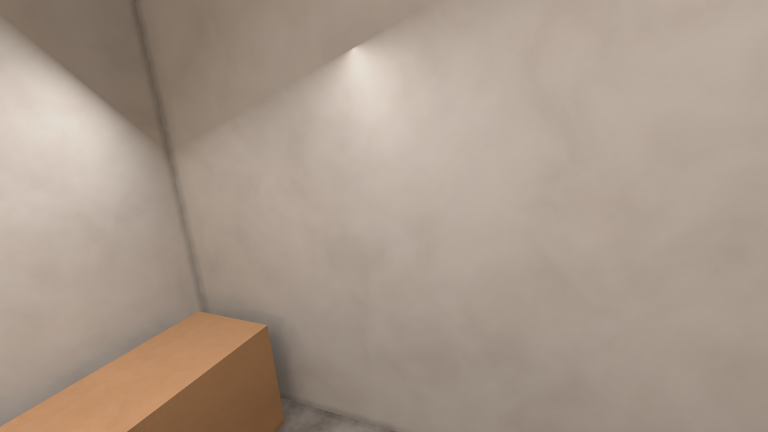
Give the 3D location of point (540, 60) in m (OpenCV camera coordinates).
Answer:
(0.516, -0.513, 1.305)

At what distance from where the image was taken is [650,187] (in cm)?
127.3

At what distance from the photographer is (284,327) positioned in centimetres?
218.0

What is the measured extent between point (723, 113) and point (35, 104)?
2481mm

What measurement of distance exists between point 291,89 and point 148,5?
92.3 cm

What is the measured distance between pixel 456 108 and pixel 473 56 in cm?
18.4

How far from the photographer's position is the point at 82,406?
1527 mm

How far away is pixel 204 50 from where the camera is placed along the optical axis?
1.885 m

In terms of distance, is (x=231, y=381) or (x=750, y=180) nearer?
(x=750, y=180)

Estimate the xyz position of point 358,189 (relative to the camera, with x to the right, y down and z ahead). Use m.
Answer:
(-0.112, -0.116, 1.736)

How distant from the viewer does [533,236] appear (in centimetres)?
147.2

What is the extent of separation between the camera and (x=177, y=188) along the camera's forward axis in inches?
88.08

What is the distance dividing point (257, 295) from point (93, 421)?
2.927 ft

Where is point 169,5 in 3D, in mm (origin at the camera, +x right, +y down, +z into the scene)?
(-1029, -1010, 1899)

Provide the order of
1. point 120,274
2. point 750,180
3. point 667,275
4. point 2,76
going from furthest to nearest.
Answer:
point 120,274 → point 2,76 → point 667,275 → point 750,180

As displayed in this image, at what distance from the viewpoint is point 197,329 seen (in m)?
2.023

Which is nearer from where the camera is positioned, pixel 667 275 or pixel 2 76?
pixel 667 275

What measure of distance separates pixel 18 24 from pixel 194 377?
1.585m

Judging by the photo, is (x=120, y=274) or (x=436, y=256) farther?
(x=120, y=274)

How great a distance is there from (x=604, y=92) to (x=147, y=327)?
235.8 cm

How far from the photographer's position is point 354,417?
214.2 centimetres

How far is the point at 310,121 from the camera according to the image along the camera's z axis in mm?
1744

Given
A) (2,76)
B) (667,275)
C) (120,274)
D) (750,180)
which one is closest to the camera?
(750,180)
